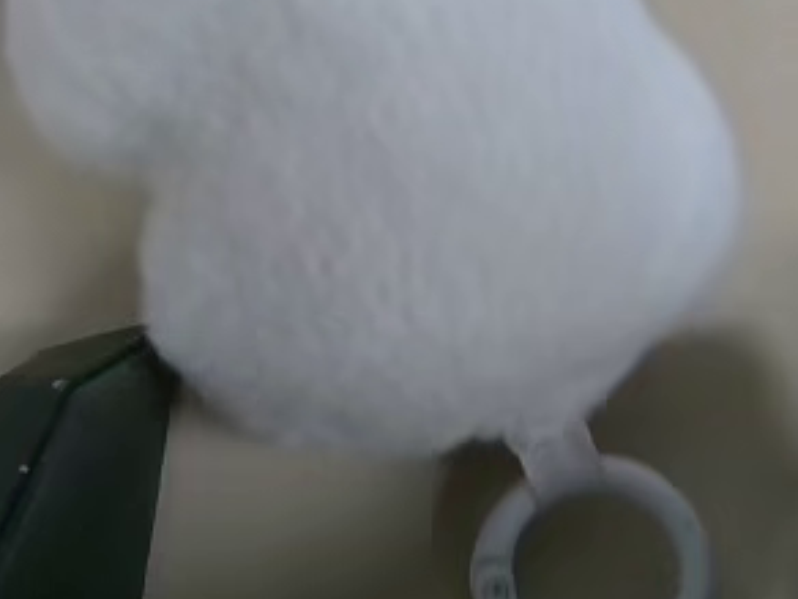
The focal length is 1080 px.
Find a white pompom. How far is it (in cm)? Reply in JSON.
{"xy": [381, 61], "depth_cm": 7.8}
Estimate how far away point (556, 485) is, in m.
0.100
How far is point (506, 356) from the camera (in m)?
0.083
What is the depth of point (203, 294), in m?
0.082
